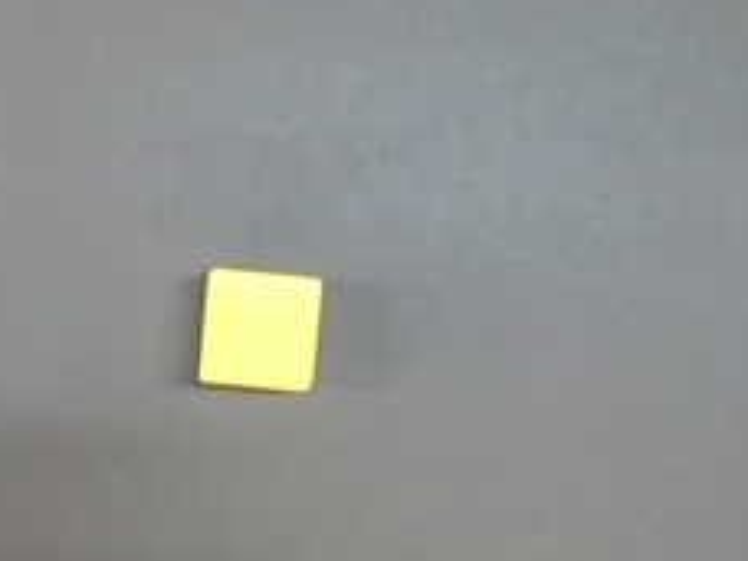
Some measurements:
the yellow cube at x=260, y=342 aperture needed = 4.9cm.
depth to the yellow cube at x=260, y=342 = 55.5cm.
